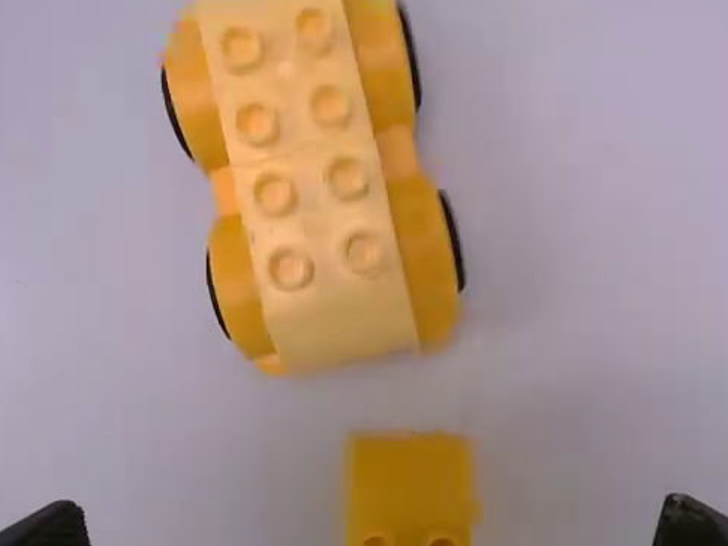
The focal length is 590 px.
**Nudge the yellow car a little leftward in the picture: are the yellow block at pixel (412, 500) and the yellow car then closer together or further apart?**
further apart

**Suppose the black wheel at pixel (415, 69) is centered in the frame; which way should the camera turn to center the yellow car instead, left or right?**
left

